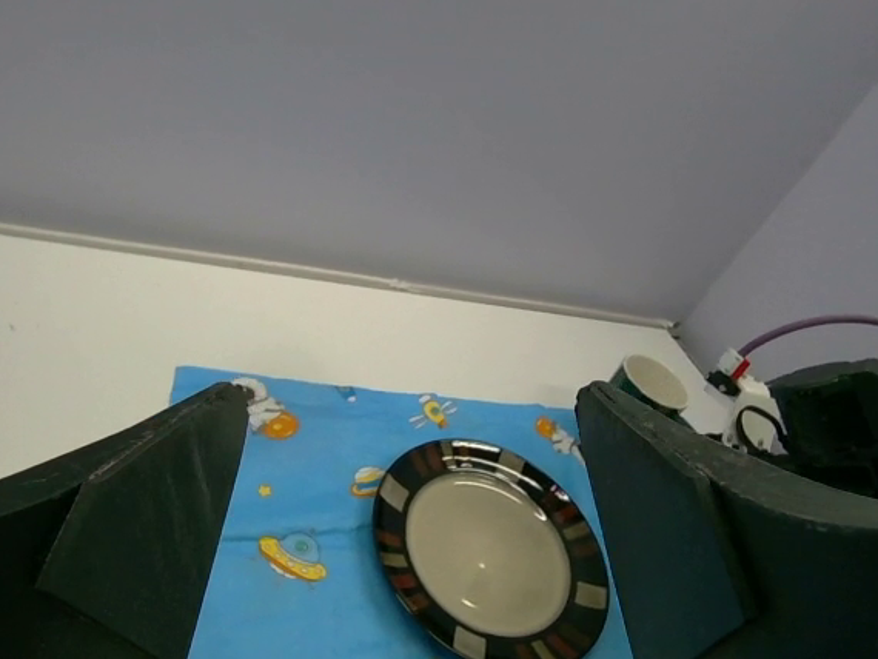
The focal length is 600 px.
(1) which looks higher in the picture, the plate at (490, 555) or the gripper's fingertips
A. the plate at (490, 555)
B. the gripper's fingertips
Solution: B
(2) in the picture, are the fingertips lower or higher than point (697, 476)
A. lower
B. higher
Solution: B
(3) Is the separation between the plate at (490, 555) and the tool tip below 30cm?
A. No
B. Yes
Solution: A
